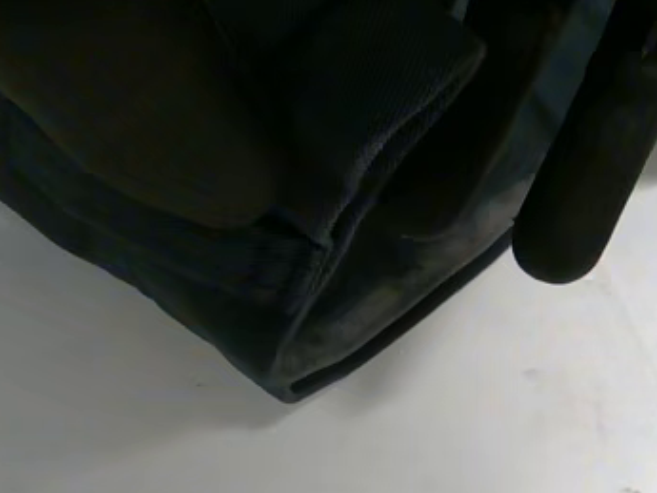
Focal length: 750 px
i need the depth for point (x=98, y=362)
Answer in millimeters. 148 mm.
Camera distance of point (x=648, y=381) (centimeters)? 22.8 cm.
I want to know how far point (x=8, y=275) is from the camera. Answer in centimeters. 14.6 cm.
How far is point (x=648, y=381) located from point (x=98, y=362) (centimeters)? 16.5 cm.
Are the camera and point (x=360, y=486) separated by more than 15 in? No.
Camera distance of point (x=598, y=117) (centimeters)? 12.4 cm.
